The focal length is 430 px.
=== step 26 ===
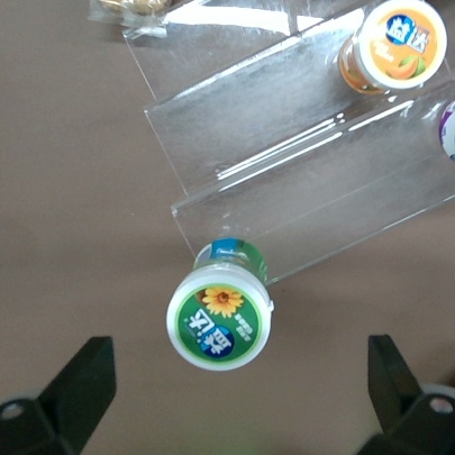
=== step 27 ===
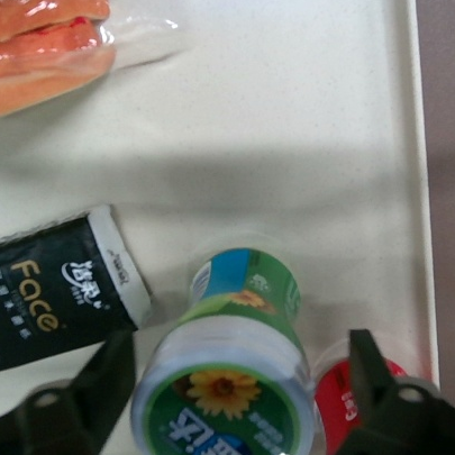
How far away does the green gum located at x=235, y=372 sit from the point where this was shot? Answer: 0.122 meters
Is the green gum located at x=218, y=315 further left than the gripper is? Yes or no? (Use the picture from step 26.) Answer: yes
